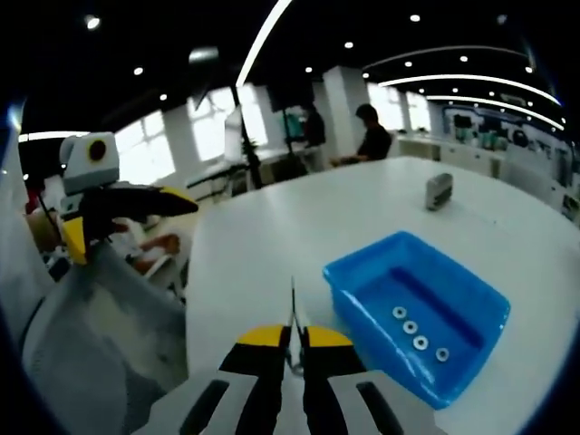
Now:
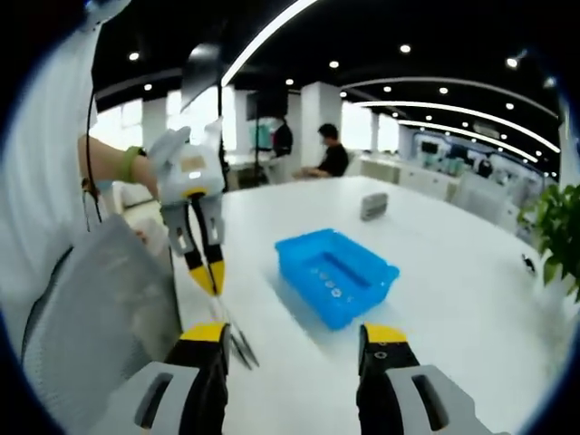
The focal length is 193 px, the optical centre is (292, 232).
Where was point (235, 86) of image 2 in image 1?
[253, 83]
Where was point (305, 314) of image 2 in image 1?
hidden
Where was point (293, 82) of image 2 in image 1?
[312, 69]
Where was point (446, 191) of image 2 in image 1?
[489, 167]
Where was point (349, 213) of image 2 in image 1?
[406, 201]
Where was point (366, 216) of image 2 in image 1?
[433, 204]
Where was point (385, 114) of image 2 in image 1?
[411, 91]
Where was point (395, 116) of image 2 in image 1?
[422, 92]
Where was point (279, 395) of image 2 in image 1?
out of view
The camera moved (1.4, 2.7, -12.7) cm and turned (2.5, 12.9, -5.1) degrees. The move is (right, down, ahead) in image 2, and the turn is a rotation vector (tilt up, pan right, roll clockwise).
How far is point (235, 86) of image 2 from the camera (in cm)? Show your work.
Same point in image 1: (253, 83)
Lens distortion: too large to triangulate
Depth by eye: about 323.5 cm
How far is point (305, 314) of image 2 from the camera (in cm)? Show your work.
Same point in image 1: hidden, so can't triangulate
Depth by eye: about 24.5 cm
